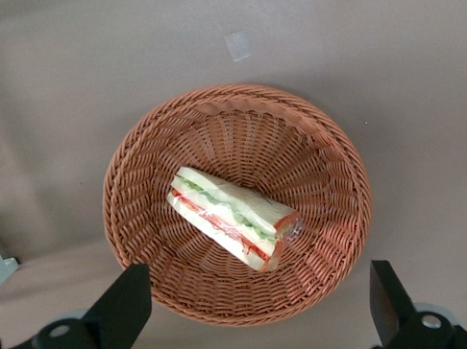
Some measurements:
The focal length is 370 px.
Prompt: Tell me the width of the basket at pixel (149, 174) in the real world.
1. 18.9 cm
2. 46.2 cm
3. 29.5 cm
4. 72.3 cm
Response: 3. 29.5 cm

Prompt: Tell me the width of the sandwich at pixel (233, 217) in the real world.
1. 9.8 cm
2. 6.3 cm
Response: 2. 6.3 cm

